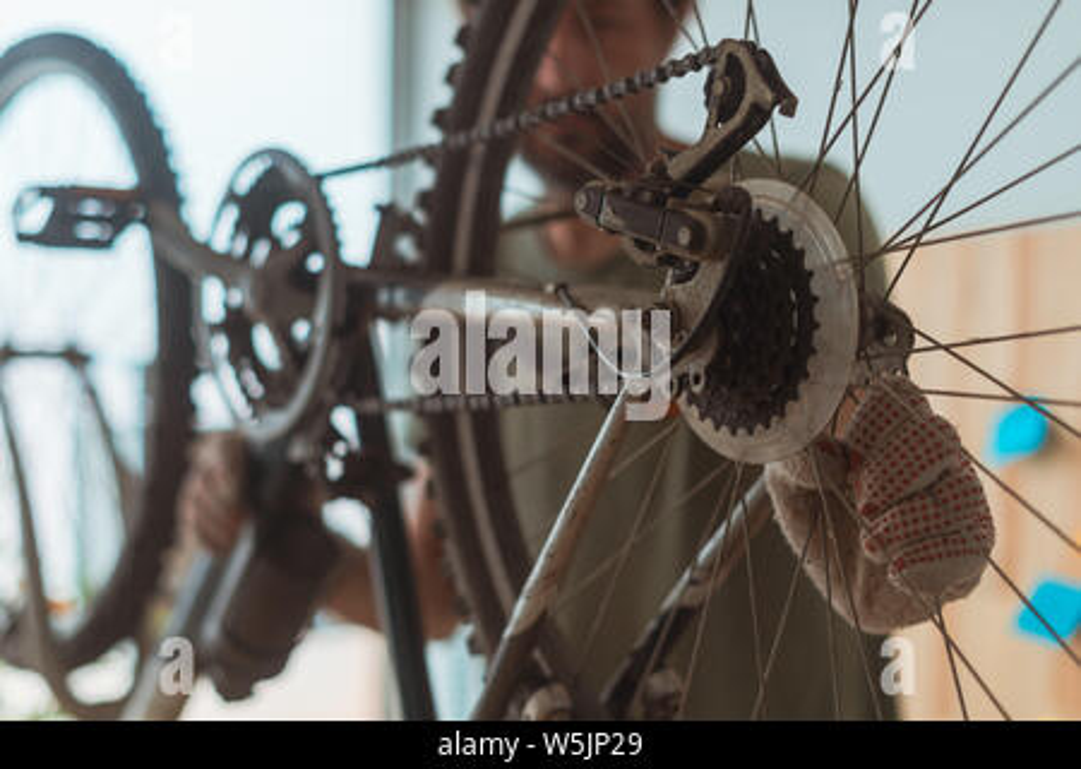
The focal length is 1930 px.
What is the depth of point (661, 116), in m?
1.661
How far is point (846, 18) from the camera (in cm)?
136.6
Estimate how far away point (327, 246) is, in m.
1.487
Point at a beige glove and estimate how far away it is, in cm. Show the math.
Location: (887, 510)
Edges: (868, 390), (914, 623)
Size in pixels = √((914 - 868)² + (623 - 390)²) = 237 px
Actual size ≈ 14.2 cm
Distance from the camera = focal length · actual size / size in pixels = 1930 · 14.2 / 237 = 115.6 cm
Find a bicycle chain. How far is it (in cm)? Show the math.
Location: (546, 114)
Edges: (320, 176), (719, 51)
Size in pixels = √((719 - 320)² + (176 - 51)²) = 418 px
Actual size ≈ 27.6 cm
Distance from the camera = focal length · actual size / size in pixels = 1930 · 27.6 / 418 = 127.4 cm
